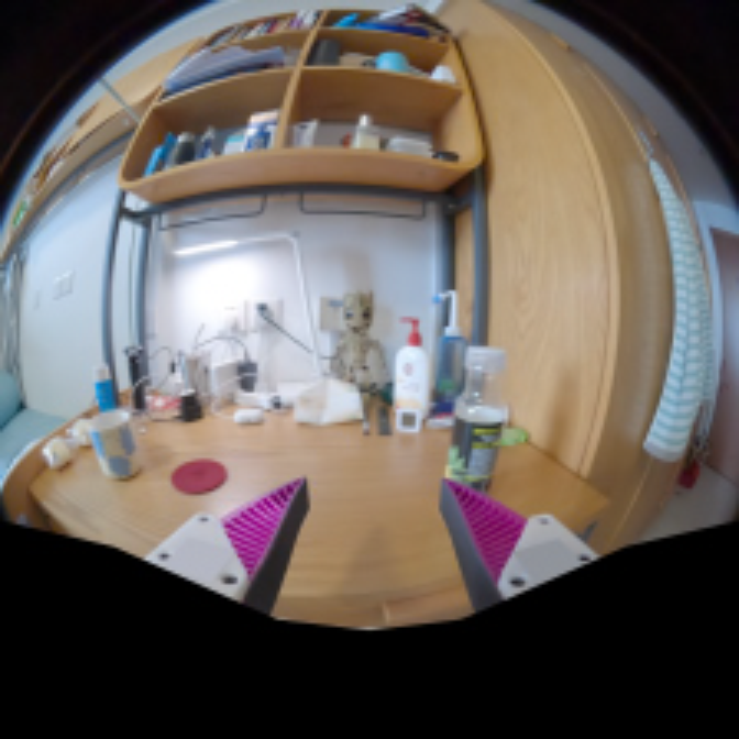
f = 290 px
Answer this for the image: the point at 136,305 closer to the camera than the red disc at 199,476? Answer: No
